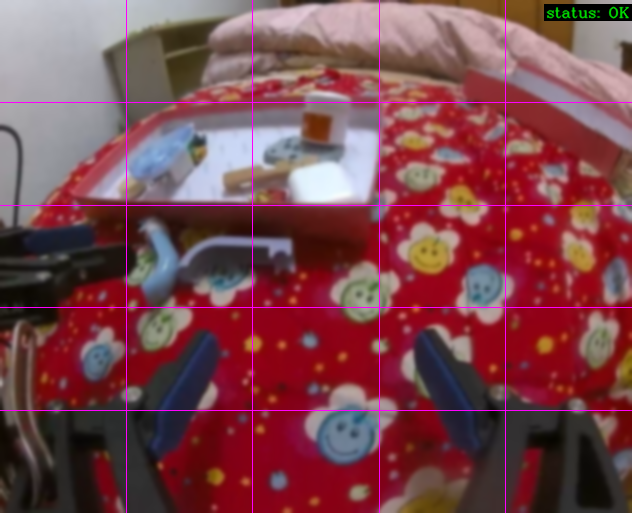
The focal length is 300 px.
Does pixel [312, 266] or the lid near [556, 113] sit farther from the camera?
the lid near [556, 113]
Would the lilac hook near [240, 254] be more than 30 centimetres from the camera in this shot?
no
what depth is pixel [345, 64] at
66.1 centimetres
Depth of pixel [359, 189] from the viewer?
21.4 centimetres
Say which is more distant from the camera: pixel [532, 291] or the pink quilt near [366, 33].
the pink quilt near [366, 33]
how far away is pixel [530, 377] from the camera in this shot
11.0 centimetres
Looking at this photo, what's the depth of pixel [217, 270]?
18.5 centimetres
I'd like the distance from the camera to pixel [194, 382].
8.7 centimetres
